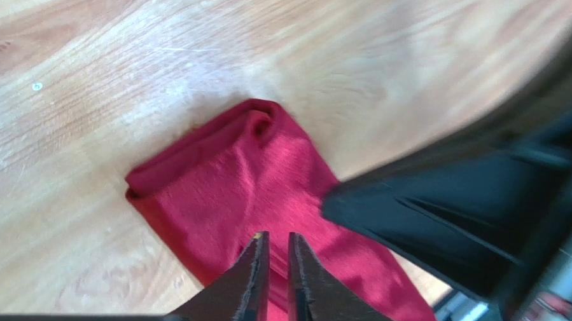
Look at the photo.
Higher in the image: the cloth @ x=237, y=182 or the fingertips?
the cloth @ x=237, y=182
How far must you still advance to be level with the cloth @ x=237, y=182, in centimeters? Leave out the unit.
4.0
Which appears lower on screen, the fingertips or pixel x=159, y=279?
pixel x=159, y=279
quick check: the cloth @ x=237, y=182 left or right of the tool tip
left
